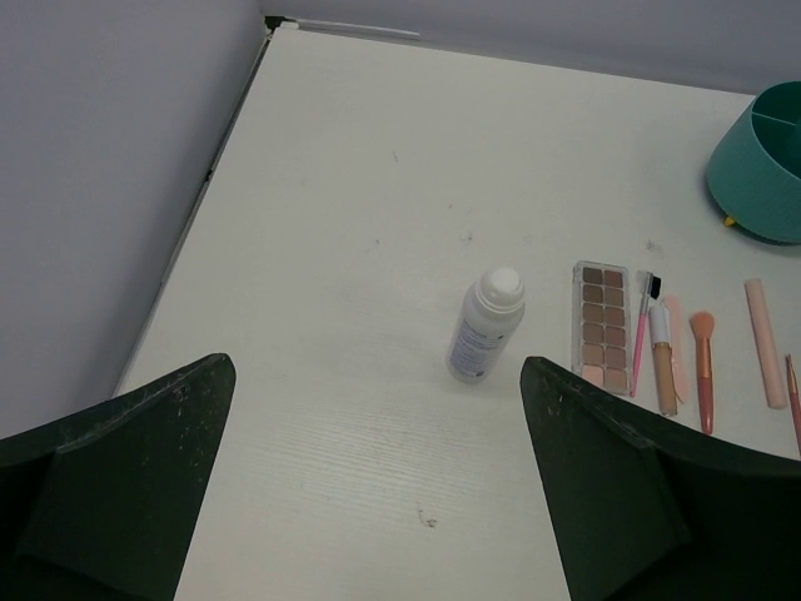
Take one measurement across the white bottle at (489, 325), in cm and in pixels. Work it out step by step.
Actual size: about 3.7 cm
Edge pixels: (460, 317), (512, 332)
Size in pixels = sqrt((512 - 460)^2 + (332 - 317)^2) = 54 px
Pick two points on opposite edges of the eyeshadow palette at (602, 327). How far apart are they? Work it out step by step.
Actual size: about 5.3 cm
Edge pixels: (574, 327), (629, 328)
Size in pixels = sqrt((629 - 574)^2 + (328 - 327)^2) = 55 px
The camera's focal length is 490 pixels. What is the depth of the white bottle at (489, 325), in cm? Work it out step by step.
Distance from the camera = focal length * actual size / size in pixels = 490 * 3.7 / 54 = 33.6 cm
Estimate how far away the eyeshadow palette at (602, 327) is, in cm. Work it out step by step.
Distance from the camera = focal length * actual size / size in pixels = 490 * 5.3 / 55 = 47.2 cm
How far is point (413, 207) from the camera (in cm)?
52.2
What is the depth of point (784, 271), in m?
0.496
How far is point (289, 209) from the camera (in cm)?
51.8
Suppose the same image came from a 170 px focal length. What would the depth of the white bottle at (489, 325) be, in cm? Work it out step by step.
Distance from the camera = focal length * actual size / size in pixels = 170 * 3.7 / 54 = 11.6 cm
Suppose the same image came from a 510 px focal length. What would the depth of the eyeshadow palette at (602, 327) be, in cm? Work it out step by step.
Distance from the camera = focal length * actual size / size in pixels = 510 * 5.3 / 55 = 49.1 cm
